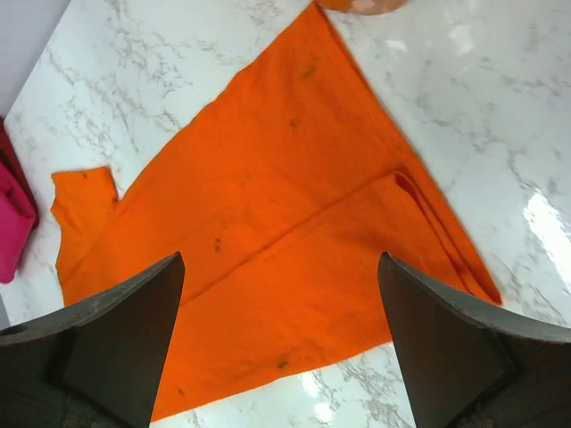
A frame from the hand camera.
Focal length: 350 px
| the orange cloth located at (282, 193) distance from fingertips | 20.5 cm |
